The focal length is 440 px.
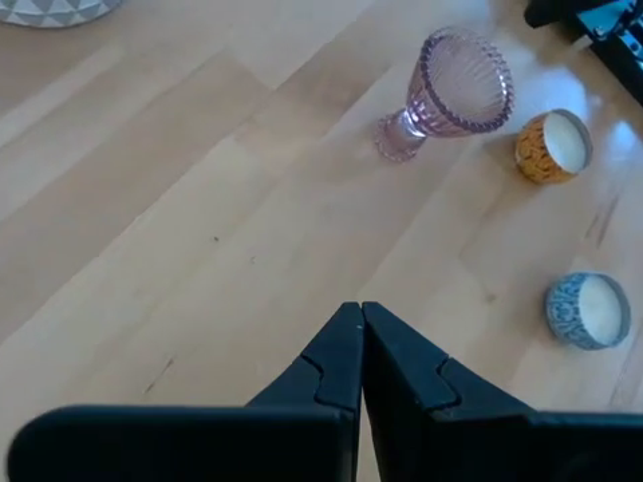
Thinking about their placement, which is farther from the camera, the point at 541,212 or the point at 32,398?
the point at 541,212

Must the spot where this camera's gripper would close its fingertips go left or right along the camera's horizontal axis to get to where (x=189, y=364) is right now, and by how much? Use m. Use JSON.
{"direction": "left", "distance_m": 0.088}

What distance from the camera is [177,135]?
28.3cm

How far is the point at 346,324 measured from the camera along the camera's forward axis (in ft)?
0.294

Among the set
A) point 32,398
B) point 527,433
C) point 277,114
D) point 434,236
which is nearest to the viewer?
point 527,433

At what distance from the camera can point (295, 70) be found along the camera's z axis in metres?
0.325

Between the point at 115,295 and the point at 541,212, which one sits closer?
the point at 115,295

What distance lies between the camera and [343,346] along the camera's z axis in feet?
0.257

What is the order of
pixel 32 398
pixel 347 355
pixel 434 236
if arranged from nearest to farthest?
pixel 347 355 → pixel 32 398 → pixel 434 236

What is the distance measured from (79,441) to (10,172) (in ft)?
0.877

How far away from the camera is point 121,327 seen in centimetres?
24.8

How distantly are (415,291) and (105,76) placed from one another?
0.256m

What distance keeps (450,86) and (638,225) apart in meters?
0.297

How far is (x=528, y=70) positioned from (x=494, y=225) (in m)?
0.170

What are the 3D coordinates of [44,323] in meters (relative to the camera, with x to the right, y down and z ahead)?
(-0.152, 0.045, 0.235)

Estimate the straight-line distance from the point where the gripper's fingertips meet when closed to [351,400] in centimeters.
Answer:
5.0

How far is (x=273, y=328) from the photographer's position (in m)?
0.279

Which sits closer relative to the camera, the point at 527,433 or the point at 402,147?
the point at 527,433

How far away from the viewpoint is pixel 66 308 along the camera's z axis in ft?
0.787

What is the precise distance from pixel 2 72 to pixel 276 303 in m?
0.214

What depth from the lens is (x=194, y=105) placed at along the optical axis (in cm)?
29.1

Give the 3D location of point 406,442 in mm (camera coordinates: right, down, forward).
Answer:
(13, 31, 66)

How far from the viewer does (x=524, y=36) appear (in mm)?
426

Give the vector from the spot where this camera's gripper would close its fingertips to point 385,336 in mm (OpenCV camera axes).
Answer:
(3, -2, -26)

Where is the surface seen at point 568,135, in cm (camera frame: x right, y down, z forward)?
(21.0, -8.9, 36.9)

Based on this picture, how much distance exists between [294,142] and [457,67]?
0.118m

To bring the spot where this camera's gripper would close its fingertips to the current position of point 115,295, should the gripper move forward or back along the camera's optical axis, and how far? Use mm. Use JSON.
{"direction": "forward", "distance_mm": 141}
